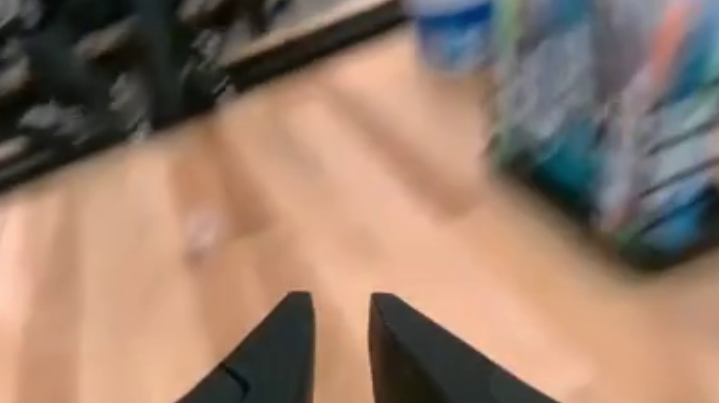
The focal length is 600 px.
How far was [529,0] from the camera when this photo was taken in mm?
373

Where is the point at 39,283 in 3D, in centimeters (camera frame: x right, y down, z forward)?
(-26.9, 6.9, 46.9)

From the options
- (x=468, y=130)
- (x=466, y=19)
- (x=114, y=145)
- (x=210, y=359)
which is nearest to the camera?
(x=210, y=359)

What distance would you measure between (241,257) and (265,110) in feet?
0.848

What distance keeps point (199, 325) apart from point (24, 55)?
0.656ft

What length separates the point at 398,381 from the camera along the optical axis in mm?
85

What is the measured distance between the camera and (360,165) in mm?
508

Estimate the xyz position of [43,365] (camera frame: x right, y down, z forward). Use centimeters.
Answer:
(-21.9, 11.4, 38.4)

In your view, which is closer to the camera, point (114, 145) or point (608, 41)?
point (608, 41)

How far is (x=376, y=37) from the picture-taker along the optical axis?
2.458ft

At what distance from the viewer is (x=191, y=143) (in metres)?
0.626

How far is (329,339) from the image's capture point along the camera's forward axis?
35.0cm

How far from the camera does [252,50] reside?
77.2 cm

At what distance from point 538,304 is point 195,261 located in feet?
0.815

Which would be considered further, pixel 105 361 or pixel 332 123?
pixel 332 123

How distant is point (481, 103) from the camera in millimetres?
547

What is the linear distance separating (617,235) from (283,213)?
0.785ft

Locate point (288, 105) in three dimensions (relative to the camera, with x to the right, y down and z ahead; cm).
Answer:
(-7.8, -10.5, 64.6)

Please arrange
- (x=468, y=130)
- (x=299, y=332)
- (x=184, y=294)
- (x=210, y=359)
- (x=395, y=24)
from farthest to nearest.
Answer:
(x=395, y=24) > (x=468, y=130) > (x=184, y=294) > (x=210, y=359) > (x=299, y=332)

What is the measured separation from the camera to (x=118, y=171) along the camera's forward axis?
614mm

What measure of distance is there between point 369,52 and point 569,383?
0.505m

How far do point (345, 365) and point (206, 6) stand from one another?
0.824 feet

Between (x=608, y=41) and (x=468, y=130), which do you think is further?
(x=468, y=130)
